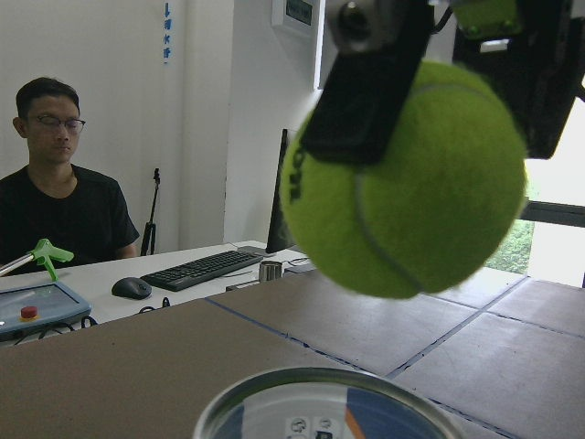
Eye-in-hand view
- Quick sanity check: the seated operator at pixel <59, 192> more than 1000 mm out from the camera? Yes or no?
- Yes
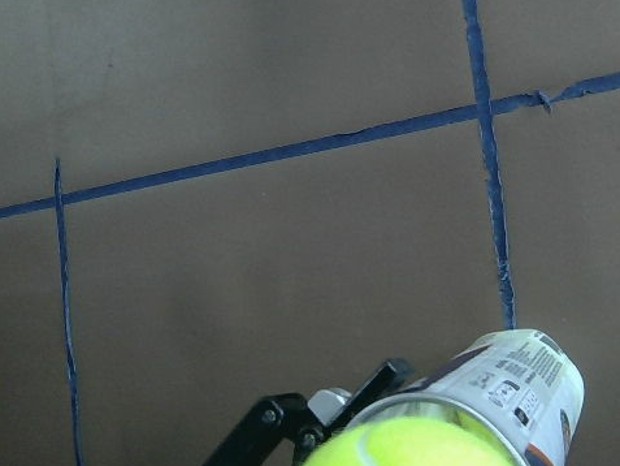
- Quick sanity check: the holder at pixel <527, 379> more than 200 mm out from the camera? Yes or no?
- Yes
